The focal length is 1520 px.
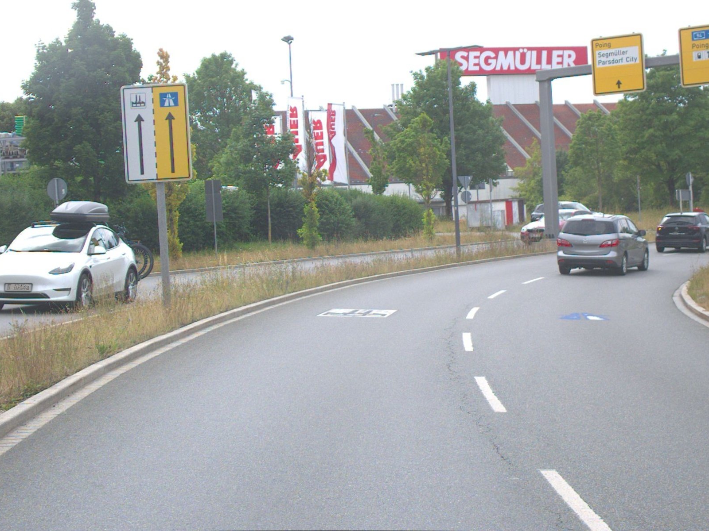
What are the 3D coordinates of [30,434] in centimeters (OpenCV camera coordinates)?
(-234, 122, 1092)

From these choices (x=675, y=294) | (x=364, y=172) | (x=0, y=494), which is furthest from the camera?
(x=364, y=172)

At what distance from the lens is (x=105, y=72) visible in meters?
55.0

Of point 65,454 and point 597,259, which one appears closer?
point 65,454

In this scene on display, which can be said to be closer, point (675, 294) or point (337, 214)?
point (675, 294)

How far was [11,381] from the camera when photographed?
13984 mm

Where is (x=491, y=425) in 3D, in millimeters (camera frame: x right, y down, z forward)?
(1078, 1249, 11973)

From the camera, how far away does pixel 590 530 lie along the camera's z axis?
25.7 feet

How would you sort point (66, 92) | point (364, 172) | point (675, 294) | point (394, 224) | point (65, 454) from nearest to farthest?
point (65, 454) → point (675, 294) → point (66, 92) → point (394, 224) → point (364, 172)

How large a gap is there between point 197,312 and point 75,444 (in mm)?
12677

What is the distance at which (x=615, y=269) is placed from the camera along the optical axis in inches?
1645

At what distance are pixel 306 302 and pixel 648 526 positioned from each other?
65.8 ft

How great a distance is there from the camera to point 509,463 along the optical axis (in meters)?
10.0

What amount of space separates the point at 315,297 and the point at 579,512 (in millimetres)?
21283

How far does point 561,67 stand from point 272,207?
60.0 feet

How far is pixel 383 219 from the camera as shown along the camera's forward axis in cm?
7241

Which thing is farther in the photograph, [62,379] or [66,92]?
[66,92]

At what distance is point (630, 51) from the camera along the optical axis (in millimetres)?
54840

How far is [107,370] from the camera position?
14.7 metres

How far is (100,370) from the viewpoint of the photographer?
48.7ft

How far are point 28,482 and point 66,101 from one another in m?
48.0

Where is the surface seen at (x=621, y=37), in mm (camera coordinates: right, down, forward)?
(9636, -8201, 55022)

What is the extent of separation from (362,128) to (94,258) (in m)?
51.2
